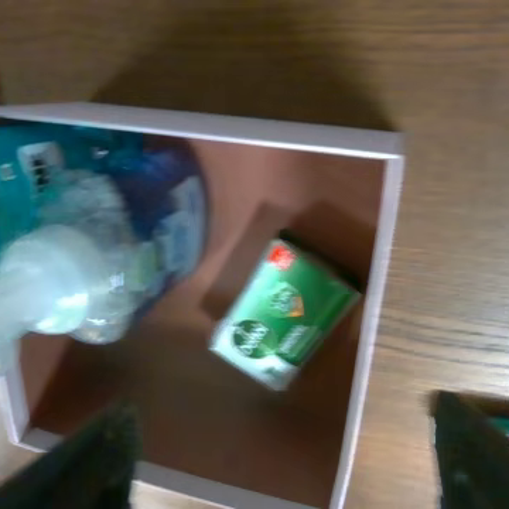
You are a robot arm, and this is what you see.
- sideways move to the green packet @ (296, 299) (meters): right 0.011
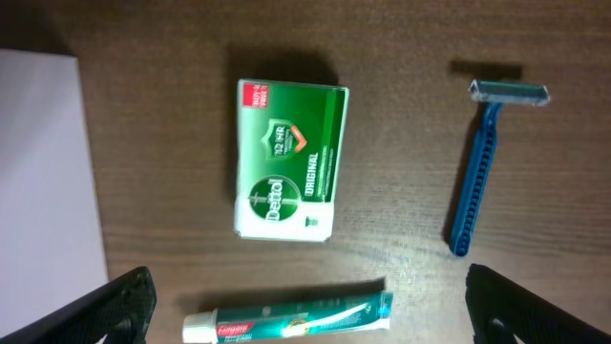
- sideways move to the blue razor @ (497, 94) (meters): right 0.105
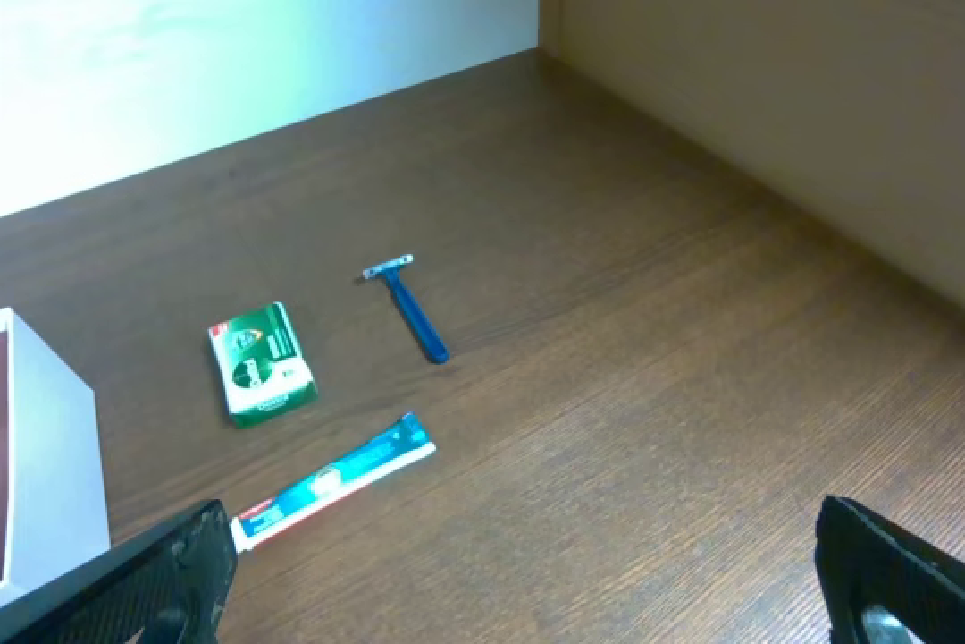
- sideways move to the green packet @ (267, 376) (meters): left 0.170
